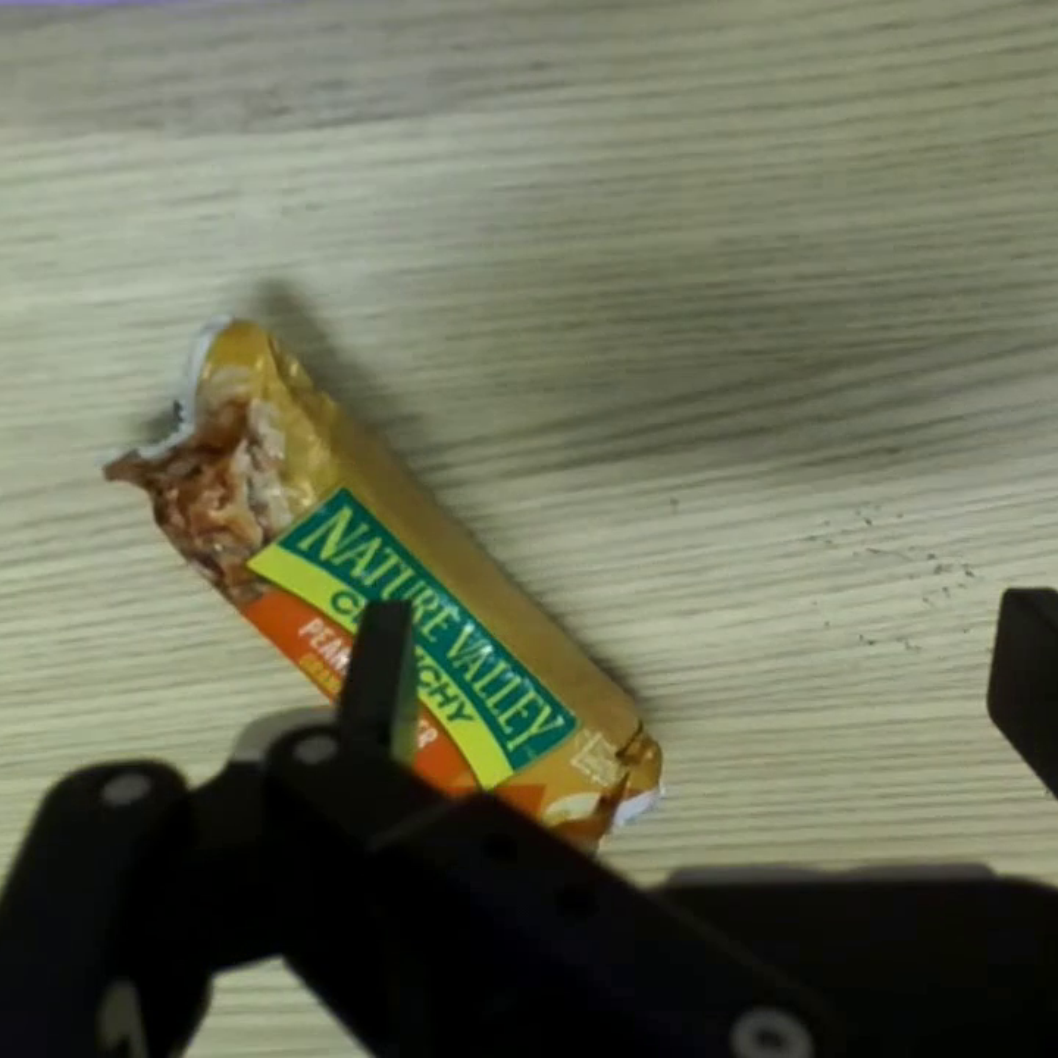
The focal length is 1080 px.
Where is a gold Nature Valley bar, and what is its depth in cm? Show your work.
Location: (473, 647)
Edges: (182, 397), (612, 827)
Apparent span = √((612 - 182)² + (827 - 397)²) = 608 px
True span ≈ 12.5 cm
Distance = focal length · true span / apparent span = 1080 · 12.5 / 608 = 22.2 cm
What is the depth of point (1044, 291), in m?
0.196
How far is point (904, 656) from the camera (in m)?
0.229
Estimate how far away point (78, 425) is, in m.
0.220
